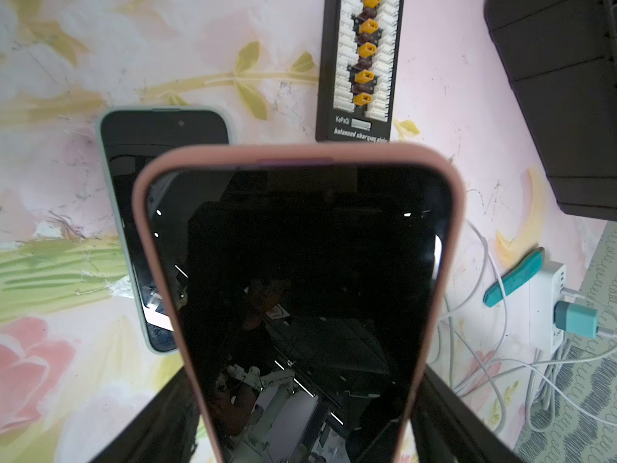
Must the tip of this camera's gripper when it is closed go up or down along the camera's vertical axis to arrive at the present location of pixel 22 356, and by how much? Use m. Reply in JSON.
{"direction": "down", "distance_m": 0.020}

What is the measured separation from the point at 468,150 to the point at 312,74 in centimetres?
22.2

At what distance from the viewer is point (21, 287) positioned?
14.6 cm

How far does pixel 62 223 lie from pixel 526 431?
2.682 feet

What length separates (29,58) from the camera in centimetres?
13.3

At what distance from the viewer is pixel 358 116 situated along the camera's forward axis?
214 millimetres

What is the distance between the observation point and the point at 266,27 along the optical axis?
0.610 feet

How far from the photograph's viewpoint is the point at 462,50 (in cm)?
28.5

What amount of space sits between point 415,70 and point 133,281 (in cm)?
29.8

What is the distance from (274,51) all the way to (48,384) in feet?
0.837

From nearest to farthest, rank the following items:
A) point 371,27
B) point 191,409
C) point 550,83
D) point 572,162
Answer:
1. point 191,409
2. point 371,27
3. point 550,83
4. point 572,162

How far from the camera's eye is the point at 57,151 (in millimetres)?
144

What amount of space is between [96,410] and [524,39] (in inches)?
19.80

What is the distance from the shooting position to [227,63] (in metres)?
0.178

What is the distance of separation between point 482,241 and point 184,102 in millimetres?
383

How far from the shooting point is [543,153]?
39.0cm

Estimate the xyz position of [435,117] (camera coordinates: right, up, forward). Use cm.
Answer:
(13.7, 11.5, 28.0)

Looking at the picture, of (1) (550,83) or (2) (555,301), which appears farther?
(2) (555,301)

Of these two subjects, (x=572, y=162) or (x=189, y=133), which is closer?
(x=189, y=133)

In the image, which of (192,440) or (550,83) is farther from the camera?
(550,83)

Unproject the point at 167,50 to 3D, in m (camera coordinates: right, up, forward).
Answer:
(-0.089, 0.107, 0.161)

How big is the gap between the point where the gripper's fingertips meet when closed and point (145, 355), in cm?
14.6

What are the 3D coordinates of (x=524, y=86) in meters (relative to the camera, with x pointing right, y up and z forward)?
(0.271, 0.170, 0.326)

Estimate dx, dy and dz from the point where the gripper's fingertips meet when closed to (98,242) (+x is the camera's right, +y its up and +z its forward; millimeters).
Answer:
(-129, 42, 63)

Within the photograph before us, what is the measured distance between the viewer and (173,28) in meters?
0.160

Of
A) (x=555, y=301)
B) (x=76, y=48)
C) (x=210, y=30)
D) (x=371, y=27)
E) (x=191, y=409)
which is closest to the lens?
(x=191, y=409)

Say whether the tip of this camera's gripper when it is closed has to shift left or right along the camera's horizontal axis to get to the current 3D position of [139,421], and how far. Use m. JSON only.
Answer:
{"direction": "left", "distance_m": 0.042}
